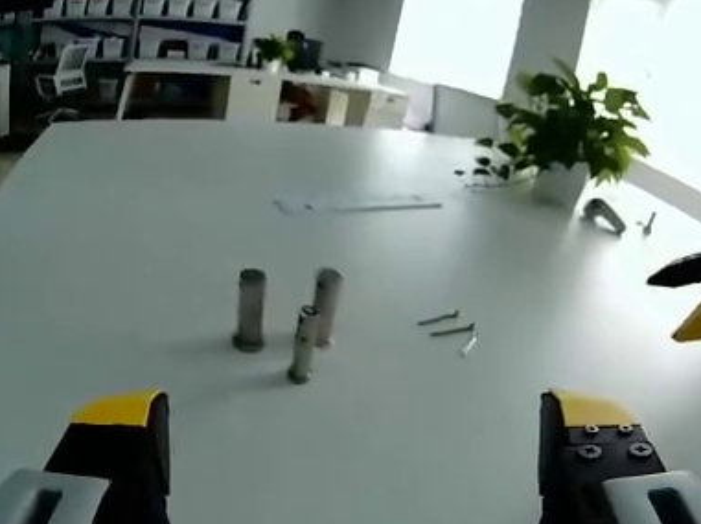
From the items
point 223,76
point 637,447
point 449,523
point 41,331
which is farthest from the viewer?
point 223,76

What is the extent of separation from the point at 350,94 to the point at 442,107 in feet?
6.460

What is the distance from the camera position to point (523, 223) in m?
0.688

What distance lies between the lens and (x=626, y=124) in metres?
0.718

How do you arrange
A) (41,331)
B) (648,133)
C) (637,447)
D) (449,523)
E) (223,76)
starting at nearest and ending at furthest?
(637,447) → (449,523) → (41,331) → (648,133) → (223,76)

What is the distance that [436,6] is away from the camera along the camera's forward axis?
10.876 feet

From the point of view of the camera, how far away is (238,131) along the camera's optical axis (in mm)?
892

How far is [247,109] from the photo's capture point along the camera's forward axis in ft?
8.739

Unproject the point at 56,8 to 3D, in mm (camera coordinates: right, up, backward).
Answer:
(-3647, 3002, -2971)

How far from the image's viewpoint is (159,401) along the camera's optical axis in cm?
9.9

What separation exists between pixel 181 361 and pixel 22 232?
0.948 ft

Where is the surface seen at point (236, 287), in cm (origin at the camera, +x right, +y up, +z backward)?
(-10.8, -2.5, -36.0)

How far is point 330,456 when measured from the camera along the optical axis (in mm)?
226

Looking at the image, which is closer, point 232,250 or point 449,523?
point 449,523

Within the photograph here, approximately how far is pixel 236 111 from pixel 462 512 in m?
2.895

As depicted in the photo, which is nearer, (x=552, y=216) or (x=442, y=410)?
(x=442, y=410)

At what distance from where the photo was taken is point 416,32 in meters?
3.633

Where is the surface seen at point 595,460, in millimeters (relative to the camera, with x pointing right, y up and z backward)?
(58, -49, -71)

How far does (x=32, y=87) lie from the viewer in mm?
2939

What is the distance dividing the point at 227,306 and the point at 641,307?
1.876ft

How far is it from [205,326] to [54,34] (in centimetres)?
536.3

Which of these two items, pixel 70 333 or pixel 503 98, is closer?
pixel 70 333

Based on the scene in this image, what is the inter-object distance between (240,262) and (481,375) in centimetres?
26.2
